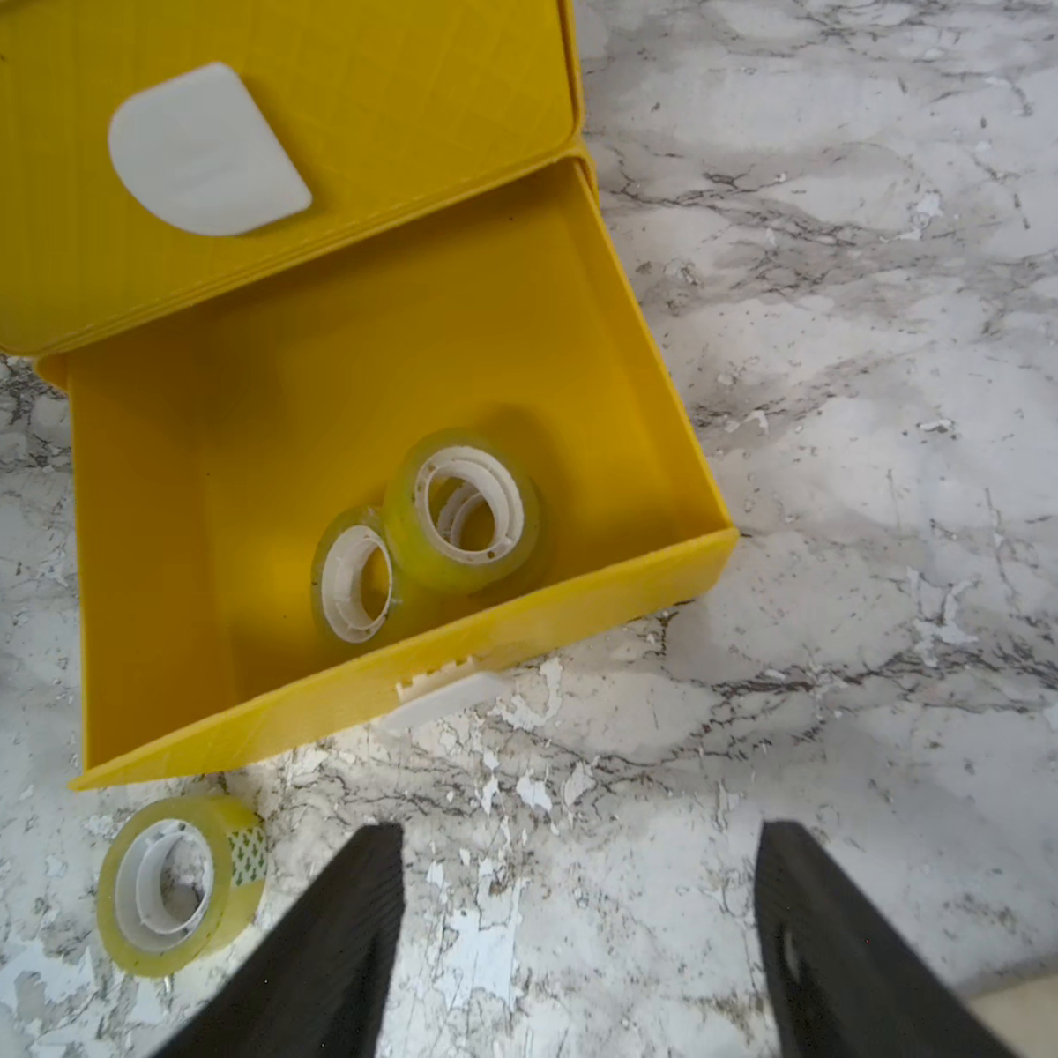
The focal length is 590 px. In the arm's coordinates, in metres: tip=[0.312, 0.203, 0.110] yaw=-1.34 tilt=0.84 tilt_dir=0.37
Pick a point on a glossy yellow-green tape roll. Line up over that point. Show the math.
Glossy yellow-green tape roll: pixel (197, 831)
Spot straight below the gripper: (614, 816)
Offset right in the image ≈ -0.135 m
Offset up in the image ≈ -0.005 m
Image right, in the arm's axes = (cos(yaw), sin(yaw)) = (cos(-1.34), sin(-1.34)) = (0.229, -0.973)
Image up, in the arm's axes = (-sin(yaw), cos(yaw)) = (0.973, 0.229)
Move = offset right * image right + offset up * image up = -0.135 * (0.229, -0.973) + (-0.005) * (0.973, 0.229) = (-0.036, 0.130) m
Goal = tip + move = (0.312, 0.203) + (-0.036, 0.130) = (0.276, 0.333) m
Length of the move = sqrt((-0.036)^2 + 0.130^2) = 0.135 m
Lined up already (within 0.02 m)? 0.135 >= 0.02, so no
